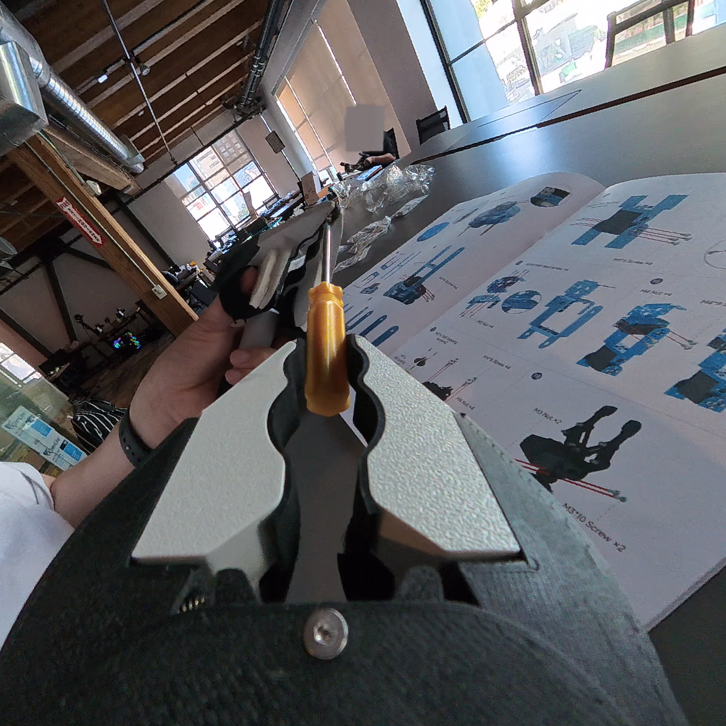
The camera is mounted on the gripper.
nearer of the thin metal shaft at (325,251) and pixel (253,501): Pixel (253,501).
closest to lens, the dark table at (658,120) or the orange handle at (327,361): The orange handle.
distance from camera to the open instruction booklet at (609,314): 8.5 inches.
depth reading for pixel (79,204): 122.6 inches.
